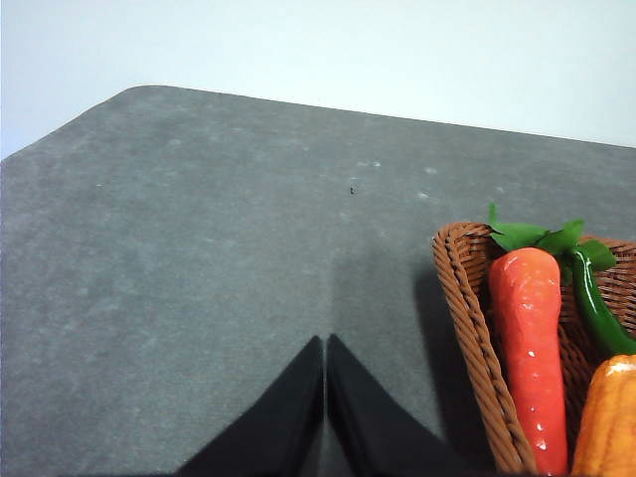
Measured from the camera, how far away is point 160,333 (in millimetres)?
285

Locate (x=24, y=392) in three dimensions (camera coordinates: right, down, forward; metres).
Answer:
(-0.162, 0.081, 0.238)

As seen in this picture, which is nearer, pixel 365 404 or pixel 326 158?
pixel 365 404

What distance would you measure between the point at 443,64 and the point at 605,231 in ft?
1.136

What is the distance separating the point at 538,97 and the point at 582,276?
19.69 inches

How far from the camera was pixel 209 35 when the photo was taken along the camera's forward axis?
67.2 centimetres

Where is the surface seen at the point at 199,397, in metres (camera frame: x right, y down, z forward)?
(-0.072, 0.088, 0.249)

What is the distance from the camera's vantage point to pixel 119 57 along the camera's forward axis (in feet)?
2.286

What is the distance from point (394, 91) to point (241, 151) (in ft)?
0.954

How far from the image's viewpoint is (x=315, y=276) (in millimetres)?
352

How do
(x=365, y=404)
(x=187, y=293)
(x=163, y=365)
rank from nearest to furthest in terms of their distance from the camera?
1. (x=365, y=404)
2. (x=163, y=365)
3. (x=187, y=293)

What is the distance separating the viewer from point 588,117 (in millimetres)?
713

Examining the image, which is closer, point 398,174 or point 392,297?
point 392,297

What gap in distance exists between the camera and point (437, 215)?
0.463 meters

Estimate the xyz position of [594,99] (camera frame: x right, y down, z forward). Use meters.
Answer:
(0.406, -0.213, 0.698)

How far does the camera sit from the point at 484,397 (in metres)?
0.194

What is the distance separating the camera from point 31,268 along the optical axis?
319mm

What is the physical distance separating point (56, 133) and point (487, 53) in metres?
0.584

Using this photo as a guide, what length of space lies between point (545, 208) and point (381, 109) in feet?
1.043

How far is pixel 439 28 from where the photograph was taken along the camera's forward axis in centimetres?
65.3

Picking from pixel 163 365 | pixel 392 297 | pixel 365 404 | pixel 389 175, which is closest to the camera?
pixel 365 404

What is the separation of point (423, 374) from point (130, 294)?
20.2 centimetres

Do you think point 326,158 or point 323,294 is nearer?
point 323,294
